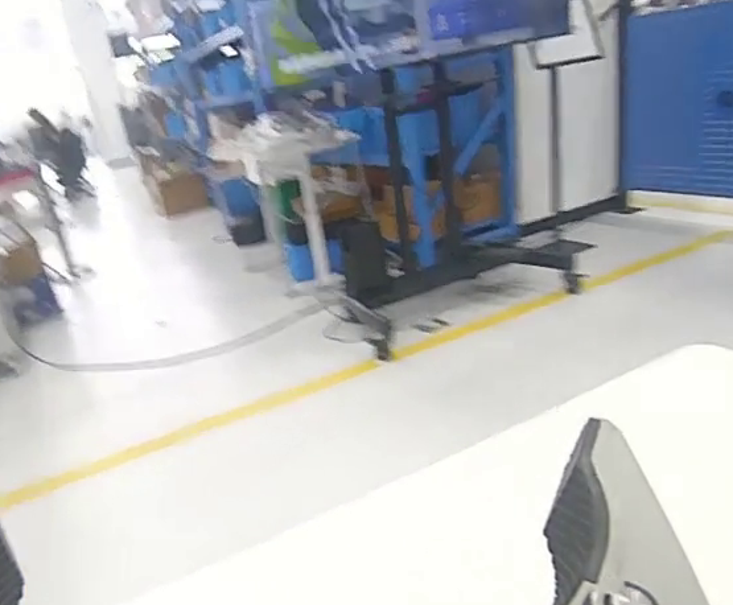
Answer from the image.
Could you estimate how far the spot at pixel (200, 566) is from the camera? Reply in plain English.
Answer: The depth is 5.0 feet.
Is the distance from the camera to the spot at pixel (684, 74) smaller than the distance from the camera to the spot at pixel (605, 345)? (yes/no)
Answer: no
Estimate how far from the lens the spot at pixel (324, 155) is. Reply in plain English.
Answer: The spot at pixel (324, 155) sits about 12.2 feet away.
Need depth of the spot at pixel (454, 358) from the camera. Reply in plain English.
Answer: Approximately 8.1 feet.
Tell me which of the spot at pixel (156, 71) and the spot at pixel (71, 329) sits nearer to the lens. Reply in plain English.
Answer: The spot at pixel (71, 329) is the nearer one.
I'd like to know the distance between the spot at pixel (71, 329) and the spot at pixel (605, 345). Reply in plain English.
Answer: Approximately 9.0 feet.
